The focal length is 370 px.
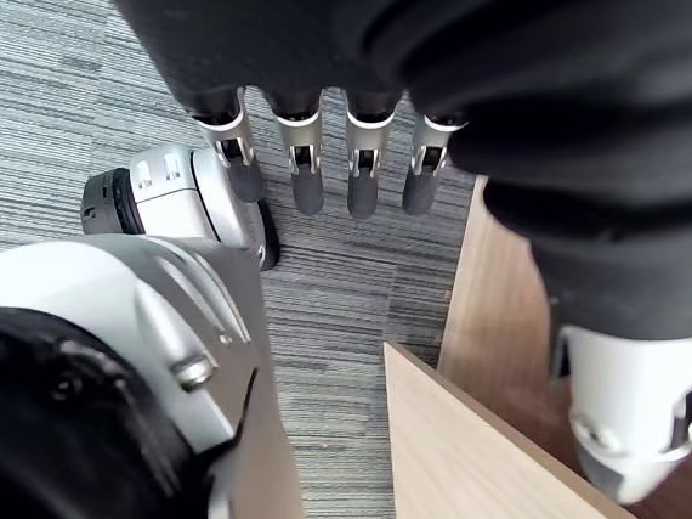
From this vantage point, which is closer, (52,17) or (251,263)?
(251,263)

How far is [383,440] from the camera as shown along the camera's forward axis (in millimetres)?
653

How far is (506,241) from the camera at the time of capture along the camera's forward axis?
601mm

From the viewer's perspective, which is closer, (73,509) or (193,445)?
(73,509)

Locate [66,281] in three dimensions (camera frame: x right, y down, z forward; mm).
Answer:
(-68, 5, 90)

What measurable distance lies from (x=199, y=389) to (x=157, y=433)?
0.013 m

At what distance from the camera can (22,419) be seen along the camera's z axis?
6.3 cm

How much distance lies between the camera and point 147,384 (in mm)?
86

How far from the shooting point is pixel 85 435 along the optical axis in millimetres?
70

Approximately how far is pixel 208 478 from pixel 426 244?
23.04 inches

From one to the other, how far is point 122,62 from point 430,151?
0.559 m

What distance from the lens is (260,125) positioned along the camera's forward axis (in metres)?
0.558

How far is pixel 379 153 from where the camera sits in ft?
0.489

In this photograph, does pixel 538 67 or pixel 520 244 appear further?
pixel 520 244

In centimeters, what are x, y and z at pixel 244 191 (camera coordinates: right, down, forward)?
(-4.5, -3.1, 16.8)

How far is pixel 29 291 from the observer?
88 mm

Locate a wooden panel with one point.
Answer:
[483,488]

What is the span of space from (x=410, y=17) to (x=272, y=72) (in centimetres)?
3.1
